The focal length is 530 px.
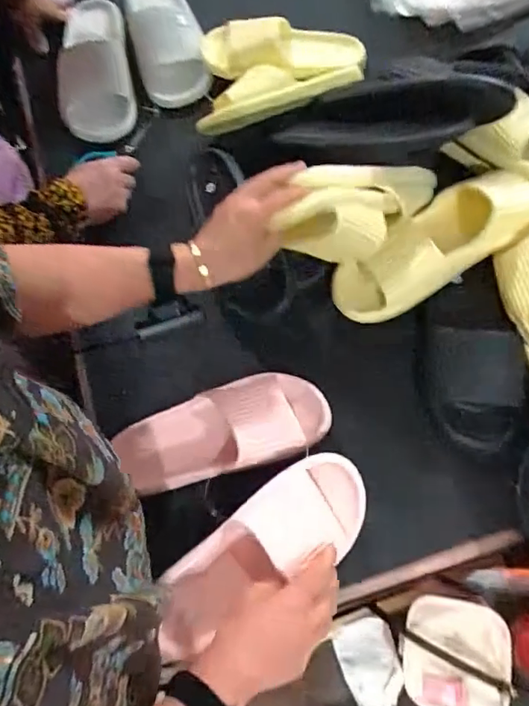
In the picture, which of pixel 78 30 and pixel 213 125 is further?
pixel 78 30

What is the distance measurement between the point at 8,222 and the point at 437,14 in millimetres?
742

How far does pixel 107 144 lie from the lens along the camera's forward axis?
74.9 centimetres

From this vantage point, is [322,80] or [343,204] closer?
[343,204]

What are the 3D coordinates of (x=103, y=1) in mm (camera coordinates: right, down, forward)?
(-258, -563, 837)

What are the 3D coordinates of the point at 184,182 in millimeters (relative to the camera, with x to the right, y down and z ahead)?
(-113, -241, 743)

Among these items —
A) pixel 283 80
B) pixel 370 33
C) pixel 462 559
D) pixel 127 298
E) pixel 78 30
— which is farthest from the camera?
pixel 370 33

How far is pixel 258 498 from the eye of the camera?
21.65 inches

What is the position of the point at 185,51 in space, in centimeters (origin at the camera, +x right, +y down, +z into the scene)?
(-12.3, -47.0, 81.6)

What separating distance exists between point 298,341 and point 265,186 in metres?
0.212

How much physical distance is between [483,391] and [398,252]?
18.7 cm

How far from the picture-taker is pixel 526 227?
24.14 inches

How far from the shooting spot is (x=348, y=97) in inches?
27.80

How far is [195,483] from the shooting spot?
59.3cm

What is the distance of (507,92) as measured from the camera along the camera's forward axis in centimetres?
60.0

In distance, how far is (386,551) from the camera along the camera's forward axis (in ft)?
1.951

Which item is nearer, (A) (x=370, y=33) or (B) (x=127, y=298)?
(B) (x=127, y=298)

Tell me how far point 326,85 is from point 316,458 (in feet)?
1.649

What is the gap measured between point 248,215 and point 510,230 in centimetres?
31.8

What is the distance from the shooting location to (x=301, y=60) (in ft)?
2.798

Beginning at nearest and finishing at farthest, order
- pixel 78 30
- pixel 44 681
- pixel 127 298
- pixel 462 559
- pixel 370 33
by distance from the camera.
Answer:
pixel 44 681 < pixel 127 298 < pixel 462 559 < pixel 78 30 < pixel 370 33

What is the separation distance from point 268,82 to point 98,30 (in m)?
0.346

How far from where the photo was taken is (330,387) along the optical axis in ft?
2.157
